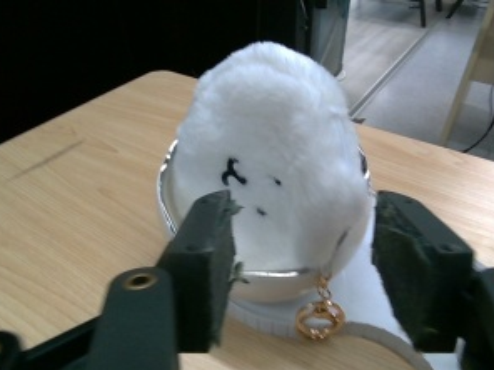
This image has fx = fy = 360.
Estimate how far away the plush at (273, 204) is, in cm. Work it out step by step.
Physical size ≈ 14.0 cm
Edges: (235, 51), (296, 296)
Size in the image = √((296 - 235)² + (296 - 51)²) = 252 px
Distance = focal length × physical size / size in the image = 360 × 14.0 / 252 = 20.0 cm
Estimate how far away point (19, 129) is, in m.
1.039
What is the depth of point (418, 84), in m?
2.075
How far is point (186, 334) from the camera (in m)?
0.075
